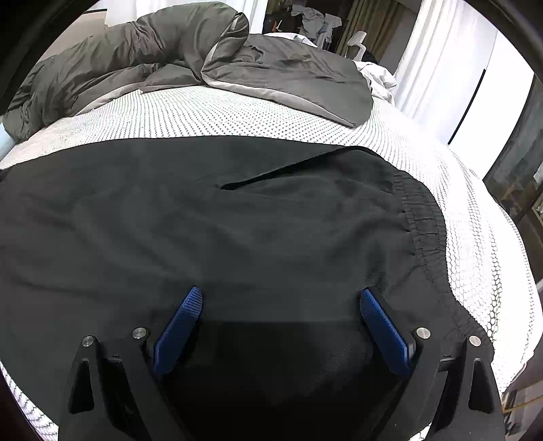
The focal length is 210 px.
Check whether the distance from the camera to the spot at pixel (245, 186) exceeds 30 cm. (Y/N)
N
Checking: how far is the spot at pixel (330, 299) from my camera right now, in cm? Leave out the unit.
13.3
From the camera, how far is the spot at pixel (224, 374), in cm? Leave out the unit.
9.4
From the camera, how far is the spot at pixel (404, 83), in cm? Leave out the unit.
102.8
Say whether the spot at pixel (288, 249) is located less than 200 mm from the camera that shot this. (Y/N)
Y
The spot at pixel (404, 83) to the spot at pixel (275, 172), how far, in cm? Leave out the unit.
163.8
